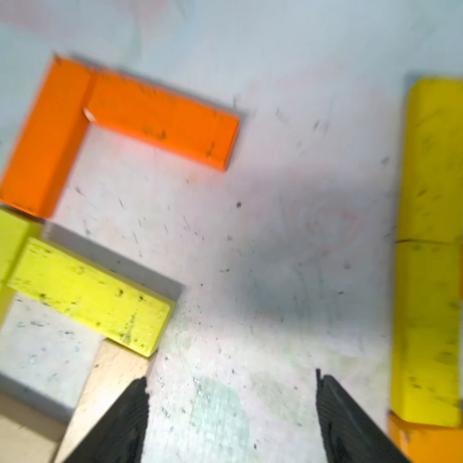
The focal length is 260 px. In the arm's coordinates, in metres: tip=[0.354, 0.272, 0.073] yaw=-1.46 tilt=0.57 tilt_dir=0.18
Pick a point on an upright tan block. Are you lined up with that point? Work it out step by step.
Upright tan block: pixel (109, 381)
Going straight down, the gripper lands at: (230, 341)
Offset right in the picture ≈ -0.067 m
Offset up in the picture ≈ -0.019 m
Picture right, in the arm's axes = (cos(yaw), sin(yaw)) = (cos(-1.46), sin(-1.46)) = (0.111, -0.994)
Picture up, in the arm's axes = (-sin(yaw), cos(yaw)) = (0.994, 0.111)
Move = offset right × picture right + offset up × picture up = -0.067 × (0.111, -0.994) + (-0.019) × (0.994, 0.111) = (-0.026, 0.064) m
Goal = tip + move = (0.354, 0.272) + (-0.026, 0.064) = (0.328, 0.336) m
Distance to move = √((-0.026)² + 0.064²) = 0.069 m
Lined up (within 0.02 m)? 0.069 ≥ 0.02, so no
